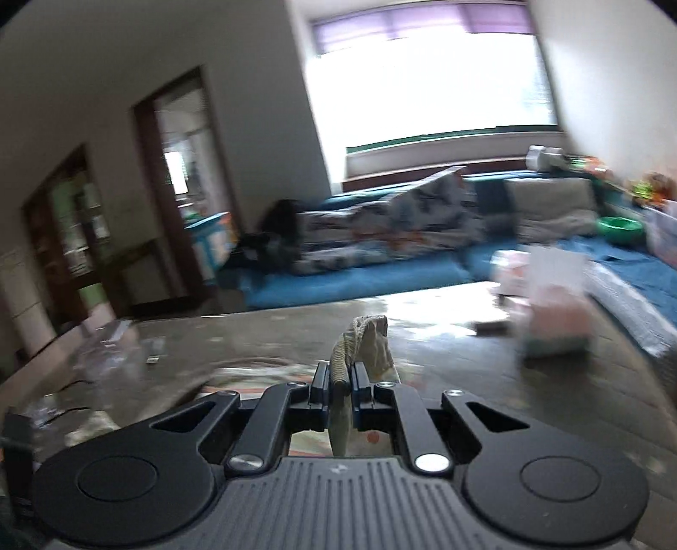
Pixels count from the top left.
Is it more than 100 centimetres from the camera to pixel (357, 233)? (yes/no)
yes
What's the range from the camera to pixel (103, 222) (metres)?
2.688 metres
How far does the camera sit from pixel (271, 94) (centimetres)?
195.4 centimetres
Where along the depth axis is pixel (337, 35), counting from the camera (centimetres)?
227.6 centimetres
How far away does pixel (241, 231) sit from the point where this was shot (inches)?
95.3 inches
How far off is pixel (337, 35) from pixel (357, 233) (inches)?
77.9 inches
